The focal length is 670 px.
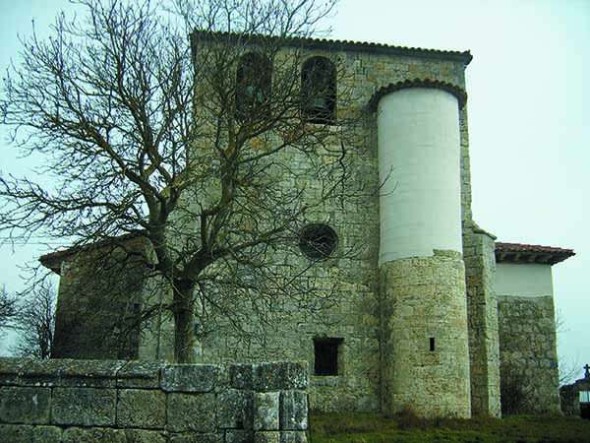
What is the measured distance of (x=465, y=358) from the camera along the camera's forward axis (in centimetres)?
1413

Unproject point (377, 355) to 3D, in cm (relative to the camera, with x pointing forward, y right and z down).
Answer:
(1512, 185, 302)

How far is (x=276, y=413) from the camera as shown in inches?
244

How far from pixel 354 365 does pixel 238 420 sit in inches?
356

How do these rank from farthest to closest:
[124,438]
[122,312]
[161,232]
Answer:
[122,312] → [161,232] → [124,438]

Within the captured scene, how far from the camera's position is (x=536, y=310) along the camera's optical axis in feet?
58.5

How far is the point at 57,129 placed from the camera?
11.0 m

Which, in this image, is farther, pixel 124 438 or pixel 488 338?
pixel 488 338

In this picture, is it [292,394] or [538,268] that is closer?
[292,394]

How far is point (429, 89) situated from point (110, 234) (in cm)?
839

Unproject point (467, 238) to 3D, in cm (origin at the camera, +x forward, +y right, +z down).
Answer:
(1589, 408, 41)

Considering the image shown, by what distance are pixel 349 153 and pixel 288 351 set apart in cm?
493

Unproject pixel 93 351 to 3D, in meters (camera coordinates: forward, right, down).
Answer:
(15.48, -4.63, 3.00)

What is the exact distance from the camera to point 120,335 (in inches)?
450

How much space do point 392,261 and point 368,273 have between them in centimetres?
81

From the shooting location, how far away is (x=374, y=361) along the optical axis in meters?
15.1

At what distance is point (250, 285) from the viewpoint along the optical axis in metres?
11.1

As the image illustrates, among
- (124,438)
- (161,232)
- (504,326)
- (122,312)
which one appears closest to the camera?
(124,438)

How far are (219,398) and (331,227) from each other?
9658mm

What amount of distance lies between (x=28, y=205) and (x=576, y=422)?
462 inches

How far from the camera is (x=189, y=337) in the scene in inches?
442

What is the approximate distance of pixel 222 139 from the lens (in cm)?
1482

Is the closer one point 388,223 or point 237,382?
point 237,382
